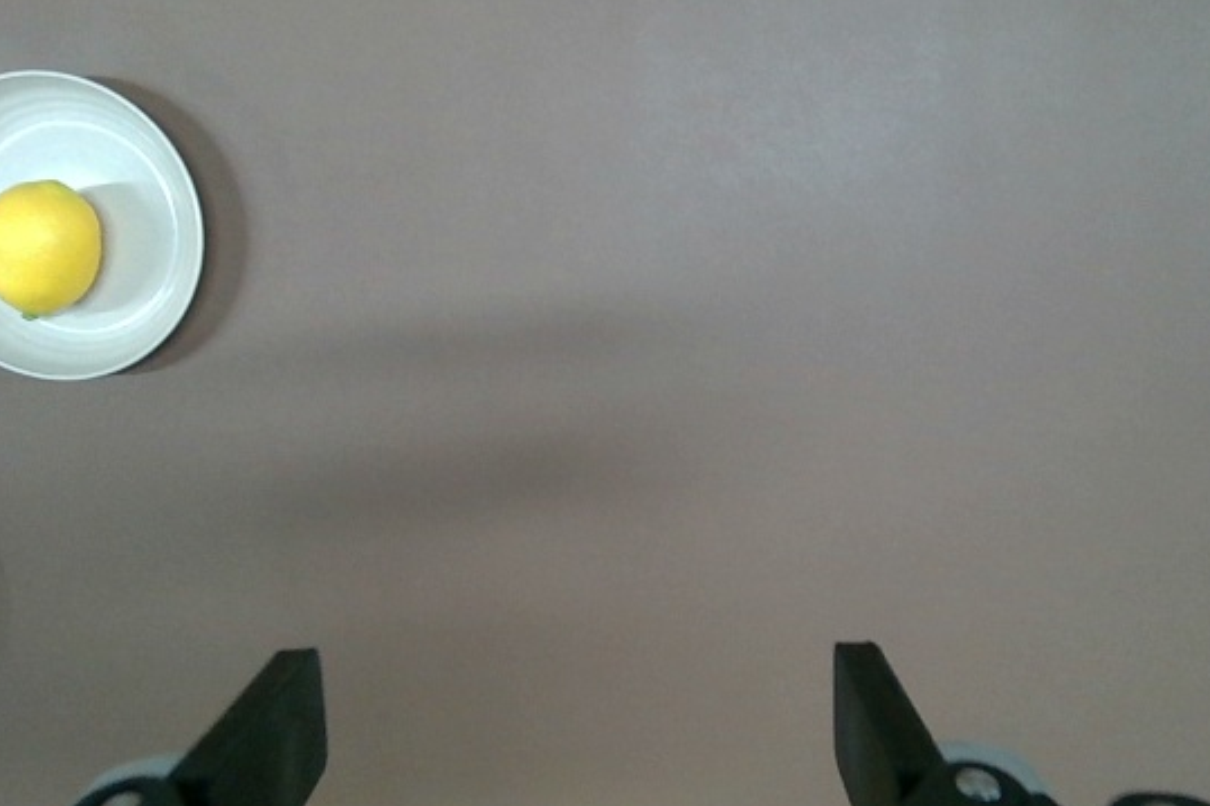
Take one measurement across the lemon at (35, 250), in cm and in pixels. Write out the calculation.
Actual size ≈ 7.6 cm
Edges: (0, 298), (77, 196)
Size in the image = √((77 − 0)² + (298 − 196)²) = 128 px
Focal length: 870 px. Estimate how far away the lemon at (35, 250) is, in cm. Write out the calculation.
Depth = focal length × actual size ÷ size in the image = 870 × 7.6 ÷ 128 = 51.7 cm
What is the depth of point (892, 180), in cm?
56.1
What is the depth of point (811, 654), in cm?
61.1
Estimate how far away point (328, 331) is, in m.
0.585
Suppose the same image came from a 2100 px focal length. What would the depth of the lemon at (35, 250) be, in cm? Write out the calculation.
Depth = focal length × actual size ÷ size in the image = 2100 × 7.6 ÷ 128 = 124.7 cm
